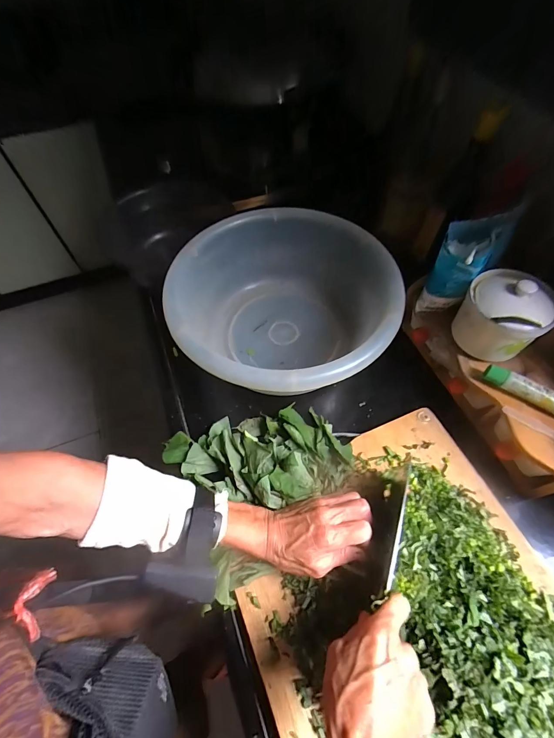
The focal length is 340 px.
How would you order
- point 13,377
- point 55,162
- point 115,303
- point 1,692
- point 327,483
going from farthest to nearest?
point 13,377
point 115,303
point 55,162
point 327,483
point 1,692

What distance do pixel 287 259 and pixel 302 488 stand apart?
38.3 cm

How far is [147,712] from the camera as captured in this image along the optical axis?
0.948ft

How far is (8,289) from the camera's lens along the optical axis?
5.300 ft

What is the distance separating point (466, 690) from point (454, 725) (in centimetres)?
2.7

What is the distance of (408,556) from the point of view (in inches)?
13.90

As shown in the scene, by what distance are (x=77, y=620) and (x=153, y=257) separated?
1290 millimetres

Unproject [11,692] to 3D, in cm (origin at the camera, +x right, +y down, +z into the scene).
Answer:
(-17.9, 21.9, 22.5)

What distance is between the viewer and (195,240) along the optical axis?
0.514m

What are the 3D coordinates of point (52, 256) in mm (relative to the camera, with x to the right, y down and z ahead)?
(-1010, -507, 1533)

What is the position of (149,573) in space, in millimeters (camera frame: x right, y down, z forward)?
(-120, 192, 315)

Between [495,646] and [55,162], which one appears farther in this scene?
[55,162]

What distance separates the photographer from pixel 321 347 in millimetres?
565

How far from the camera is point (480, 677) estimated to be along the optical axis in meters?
0.274

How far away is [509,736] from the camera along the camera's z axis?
0.835 feet

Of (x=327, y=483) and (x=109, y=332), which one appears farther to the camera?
(x=109, y=332)

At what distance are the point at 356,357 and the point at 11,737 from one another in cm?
41.0

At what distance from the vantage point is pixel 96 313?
5.298 feet

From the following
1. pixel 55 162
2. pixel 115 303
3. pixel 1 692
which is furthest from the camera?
pixel 115 303

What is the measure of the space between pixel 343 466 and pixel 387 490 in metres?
0.063

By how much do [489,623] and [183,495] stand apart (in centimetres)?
31.7

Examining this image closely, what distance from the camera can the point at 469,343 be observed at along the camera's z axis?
44.5 cm

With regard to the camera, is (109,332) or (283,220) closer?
(283,220)
